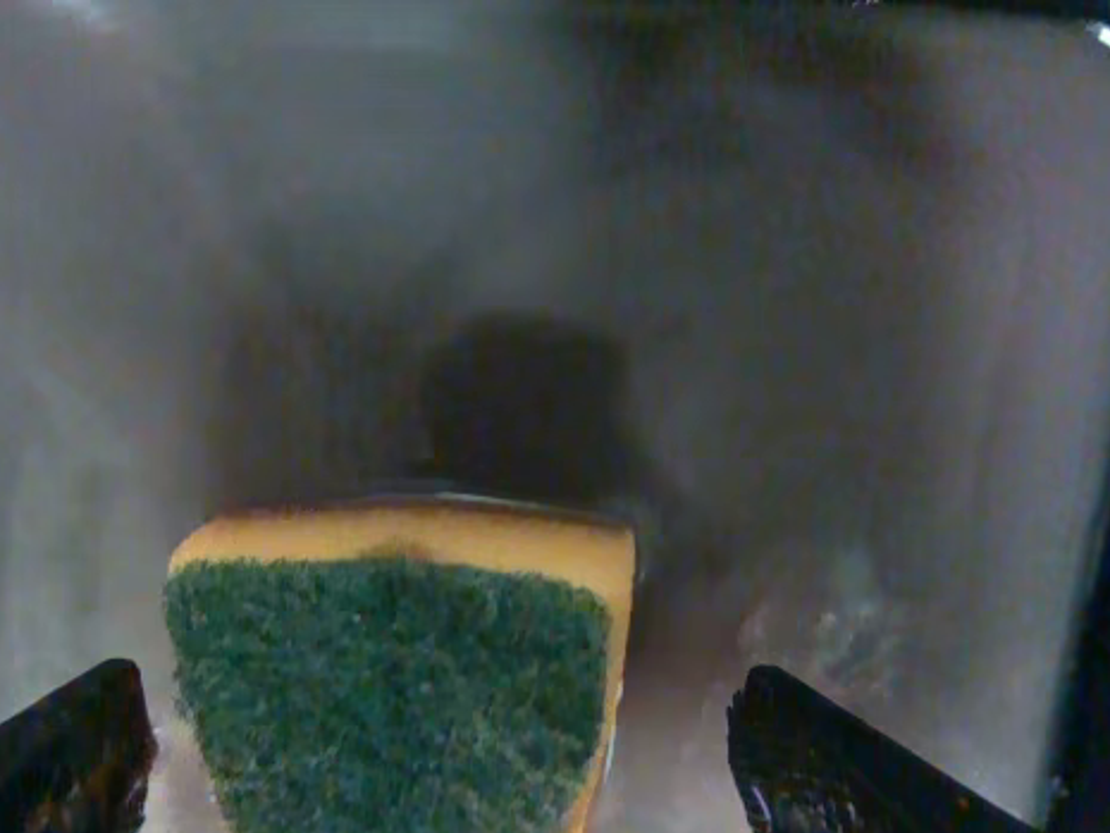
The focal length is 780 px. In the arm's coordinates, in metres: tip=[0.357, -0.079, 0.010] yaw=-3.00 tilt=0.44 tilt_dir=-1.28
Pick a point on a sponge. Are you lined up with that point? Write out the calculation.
Sponge: pixel (399, 628)
Where the gripper would land: (435, 705)
Offset right in the image ≈ -0.003 m
Offset up in the image ≈ 0.013 m
Image right, in the arm's axes = (cos(yaw), sin(yaw)) = (cos(-3.00), sin(-3.00)) = (-0.990, -0.141)
Image up, in the arm's axes = (-sin(yaw), cos(yaw)) = (0.141, -0.990)
Move = offset right · image right + offset up · image up = -0.003 · (-0.990, -0.141) + 0.013 · (0.141, -0.990) = (0.005, -0.012) m
Goal = tip + move = (0.357, -0.079) + (0.005, -0.012) = (0.362, -0.091) m
Length of the move = √(0.005² + (-0.012)²) = 0.013 m
Lined up (within 0.02 m)? 0.013 < 0.02, so yes
